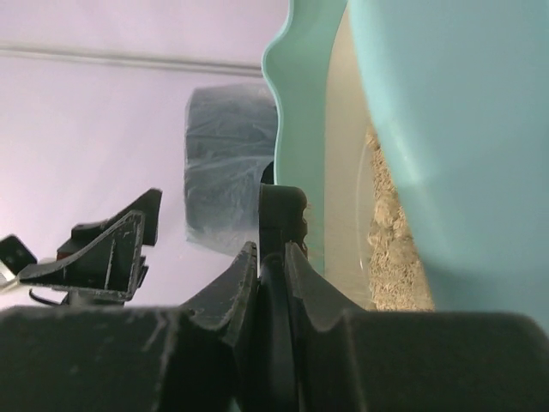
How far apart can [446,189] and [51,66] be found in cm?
112.2

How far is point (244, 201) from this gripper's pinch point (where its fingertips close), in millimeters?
310

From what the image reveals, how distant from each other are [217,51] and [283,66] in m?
0.557

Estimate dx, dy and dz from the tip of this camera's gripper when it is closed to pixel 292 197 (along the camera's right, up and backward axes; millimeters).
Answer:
(10, 23, -35)

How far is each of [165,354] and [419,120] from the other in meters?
0.116

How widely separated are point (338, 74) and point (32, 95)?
2.939ft

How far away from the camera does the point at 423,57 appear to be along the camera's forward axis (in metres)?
0.122

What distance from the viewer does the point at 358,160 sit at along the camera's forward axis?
434 mm

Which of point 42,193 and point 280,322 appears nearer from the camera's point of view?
point 280,322

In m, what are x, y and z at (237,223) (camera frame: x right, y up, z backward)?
(-0.054, -0.021, -0.469)

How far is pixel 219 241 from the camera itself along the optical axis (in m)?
0.486

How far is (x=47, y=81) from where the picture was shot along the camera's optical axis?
91.2 cm

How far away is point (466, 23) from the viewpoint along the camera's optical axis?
0.122 m

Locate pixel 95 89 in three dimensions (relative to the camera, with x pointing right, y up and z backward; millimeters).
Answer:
(-501, 330, -920)

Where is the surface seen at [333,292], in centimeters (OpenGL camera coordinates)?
(1.5, -2.2, -8.9)

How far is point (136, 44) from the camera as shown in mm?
857

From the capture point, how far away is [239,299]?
0.083m

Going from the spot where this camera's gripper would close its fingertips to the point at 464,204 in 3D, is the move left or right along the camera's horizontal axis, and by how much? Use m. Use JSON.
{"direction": "right", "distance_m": 0.068}

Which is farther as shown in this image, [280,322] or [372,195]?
[372,195]

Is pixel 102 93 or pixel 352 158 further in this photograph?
pixel 102 93

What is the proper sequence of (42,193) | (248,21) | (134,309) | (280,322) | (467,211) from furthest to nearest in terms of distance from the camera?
1. (42,193)
2. (248,21)
3. (467,211)
4. (280,322)
5. (134,309)

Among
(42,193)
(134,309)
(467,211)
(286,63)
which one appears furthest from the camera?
(42,193)

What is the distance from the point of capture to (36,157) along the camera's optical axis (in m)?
0.891

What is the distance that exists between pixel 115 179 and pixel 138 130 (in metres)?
0.151

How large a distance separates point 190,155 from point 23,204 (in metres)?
0.711

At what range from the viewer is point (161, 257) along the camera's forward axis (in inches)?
35.29

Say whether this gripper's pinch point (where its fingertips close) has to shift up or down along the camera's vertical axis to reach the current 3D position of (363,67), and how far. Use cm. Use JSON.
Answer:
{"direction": "up", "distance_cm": 7.4}
